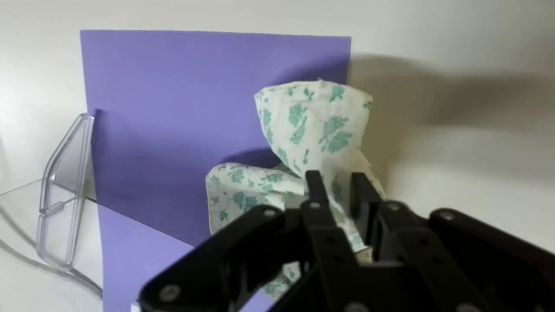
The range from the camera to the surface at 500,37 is 257 mm.
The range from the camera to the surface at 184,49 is 299 mm.
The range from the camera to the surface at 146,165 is 336 mm.
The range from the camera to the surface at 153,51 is 304 mm.
